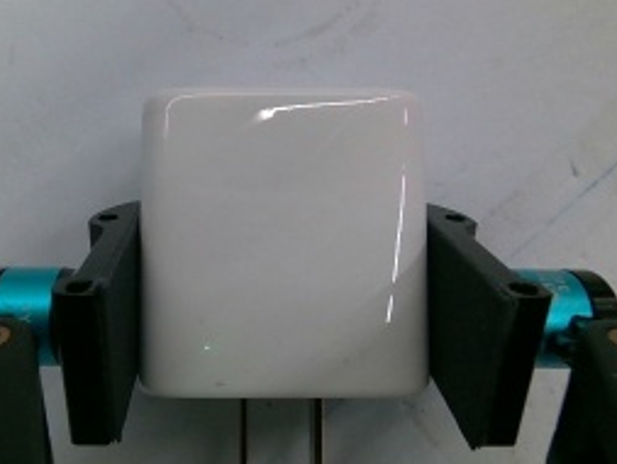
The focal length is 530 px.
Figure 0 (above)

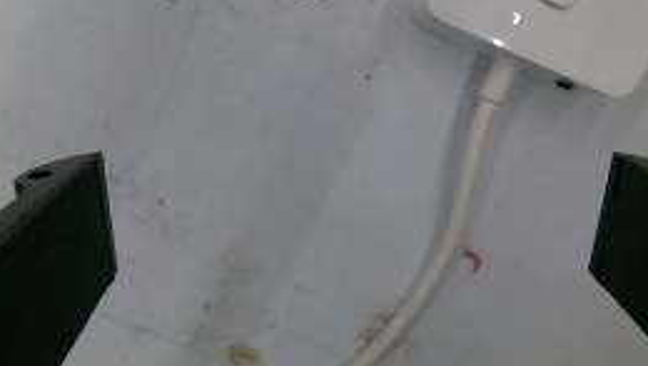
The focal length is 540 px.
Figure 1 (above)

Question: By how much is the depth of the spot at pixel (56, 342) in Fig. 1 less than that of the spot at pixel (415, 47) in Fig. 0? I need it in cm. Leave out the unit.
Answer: 3.6

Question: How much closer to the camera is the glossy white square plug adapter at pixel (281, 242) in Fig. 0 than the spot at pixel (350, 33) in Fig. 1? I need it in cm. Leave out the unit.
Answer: 14.9

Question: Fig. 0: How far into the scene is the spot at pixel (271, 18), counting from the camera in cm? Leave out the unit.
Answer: 11.4

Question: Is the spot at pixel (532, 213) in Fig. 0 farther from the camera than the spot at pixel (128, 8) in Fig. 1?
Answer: No

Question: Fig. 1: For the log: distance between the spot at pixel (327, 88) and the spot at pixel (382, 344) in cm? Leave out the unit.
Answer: 11.7

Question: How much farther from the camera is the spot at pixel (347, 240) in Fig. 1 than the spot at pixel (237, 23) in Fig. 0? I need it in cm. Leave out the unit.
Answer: 12.9

